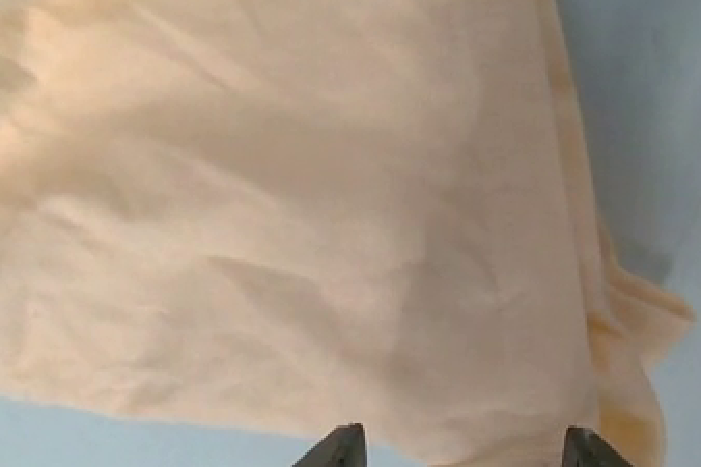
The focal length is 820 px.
**Question:** With respect to the gripper, is the cream garment at x=185, y=133 located on the left or on the right?
**Answer:** left

**Question:** Tool tip moves 1 inch along its heading. Still short of the cream garment at x=185, y=133 afterwards?
**Answer:** yes

